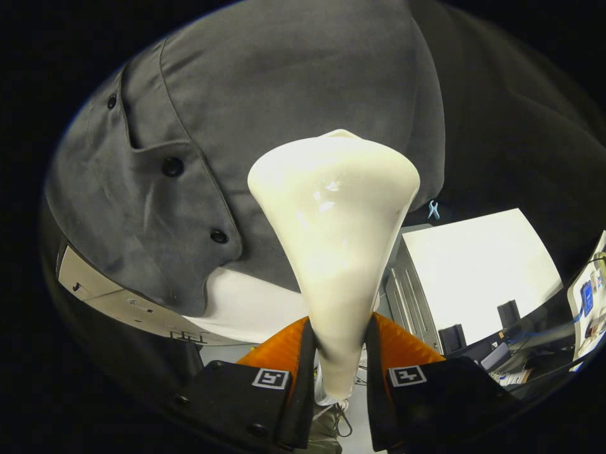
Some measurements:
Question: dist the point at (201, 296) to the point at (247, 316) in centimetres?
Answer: 8.2 cm

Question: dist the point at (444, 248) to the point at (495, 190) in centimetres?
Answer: 52.3 cm

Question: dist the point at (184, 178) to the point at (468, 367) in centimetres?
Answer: 19.2 cm

